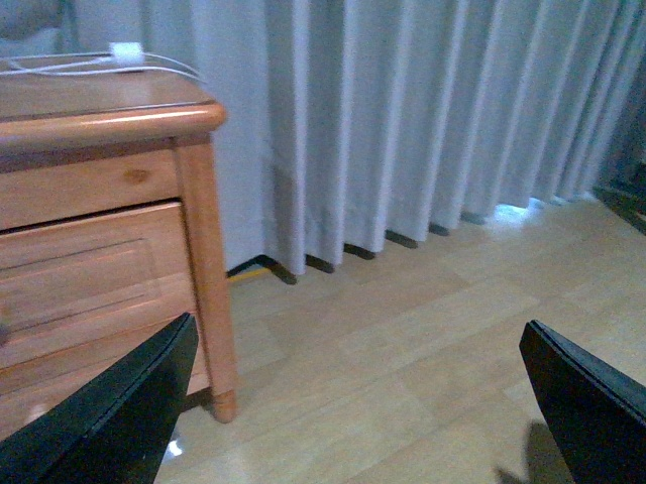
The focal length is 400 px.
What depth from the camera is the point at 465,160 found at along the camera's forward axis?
1.03 meters

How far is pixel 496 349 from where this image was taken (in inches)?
31.87

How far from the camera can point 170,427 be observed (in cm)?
8.8

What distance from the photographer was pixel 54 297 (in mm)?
403

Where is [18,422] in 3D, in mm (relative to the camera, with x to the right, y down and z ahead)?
(-356, 205, 468)

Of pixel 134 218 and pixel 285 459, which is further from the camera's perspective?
pixel 285 459

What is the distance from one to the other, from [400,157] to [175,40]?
570 millimetres

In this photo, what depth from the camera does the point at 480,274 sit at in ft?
3.38

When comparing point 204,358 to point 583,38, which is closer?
point 204,358

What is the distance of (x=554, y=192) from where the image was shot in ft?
4.46

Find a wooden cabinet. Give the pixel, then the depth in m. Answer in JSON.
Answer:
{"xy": [102, 253], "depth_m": 0.405}

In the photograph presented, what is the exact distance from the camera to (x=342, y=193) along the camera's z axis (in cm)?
89.8

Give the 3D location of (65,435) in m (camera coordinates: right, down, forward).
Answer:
(-0.040, 0.029, 0.061)

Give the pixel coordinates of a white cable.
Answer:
(92, 63)

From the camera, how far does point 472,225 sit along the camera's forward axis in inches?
49.70

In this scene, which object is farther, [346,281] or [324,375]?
[346,281]

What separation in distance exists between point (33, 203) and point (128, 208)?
0.08 meters

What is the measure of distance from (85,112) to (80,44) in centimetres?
33.9

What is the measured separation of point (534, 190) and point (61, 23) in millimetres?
1330
